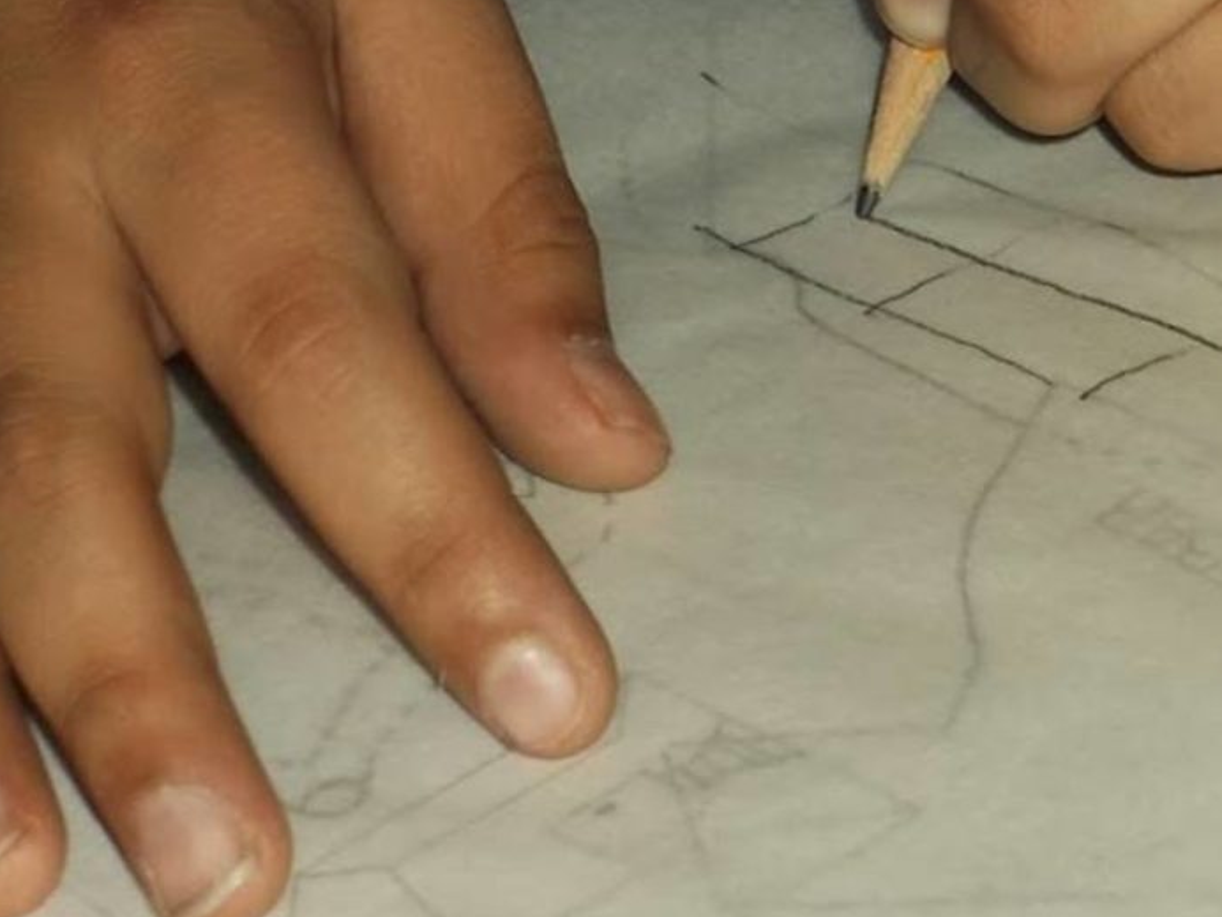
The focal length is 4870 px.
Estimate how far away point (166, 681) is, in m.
0.498
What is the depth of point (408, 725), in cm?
50.6
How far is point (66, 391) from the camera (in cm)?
52.2
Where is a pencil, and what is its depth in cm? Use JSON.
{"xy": [899, 117], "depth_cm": 57.5}
